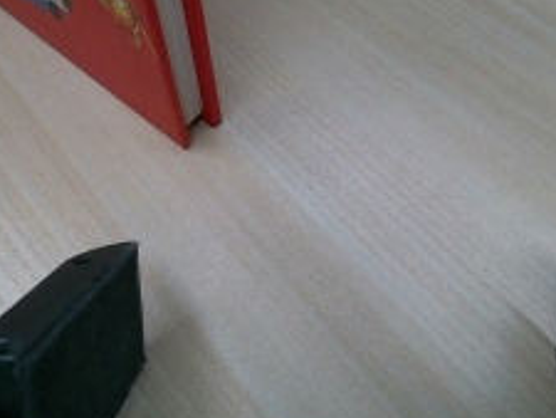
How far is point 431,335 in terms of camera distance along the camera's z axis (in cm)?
10.2

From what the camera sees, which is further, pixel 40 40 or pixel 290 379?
pixel 40 40

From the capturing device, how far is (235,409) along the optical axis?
0.317ft

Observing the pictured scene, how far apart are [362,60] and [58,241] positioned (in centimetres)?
8.6

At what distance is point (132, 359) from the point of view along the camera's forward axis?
9.7 cm

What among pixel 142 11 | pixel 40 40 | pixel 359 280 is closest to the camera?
pixel 142 11

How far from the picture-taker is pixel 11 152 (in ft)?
0.424

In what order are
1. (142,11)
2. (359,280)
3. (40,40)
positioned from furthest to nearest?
(40,40) → (359,280) → (142,11)

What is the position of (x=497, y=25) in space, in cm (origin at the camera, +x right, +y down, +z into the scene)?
(6.0, -5.0, 14.6)

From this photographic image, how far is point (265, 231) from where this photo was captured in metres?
0.116

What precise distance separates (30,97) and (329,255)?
86 mm

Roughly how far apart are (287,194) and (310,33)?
0.052m

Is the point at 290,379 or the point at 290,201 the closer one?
the point at 290,379

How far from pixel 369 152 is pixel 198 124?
0.041 m

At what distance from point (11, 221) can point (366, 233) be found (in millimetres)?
77

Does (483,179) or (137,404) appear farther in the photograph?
(483,179)

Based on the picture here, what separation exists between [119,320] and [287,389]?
0.122 ft

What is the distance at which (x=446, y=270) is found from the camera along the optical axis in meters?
0.109

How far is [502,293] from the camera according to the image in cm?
10.6

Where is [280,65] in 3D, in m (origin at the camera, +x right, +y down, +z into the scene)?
(0.001, -0.037, 0.141)

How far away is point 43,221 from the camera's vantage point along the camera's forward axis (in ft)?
0.390

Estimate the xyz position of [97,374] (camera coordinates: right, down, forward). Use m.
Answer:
(-0.023, 0.021, 0.068)

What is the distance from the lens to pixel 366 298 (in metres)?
0.107
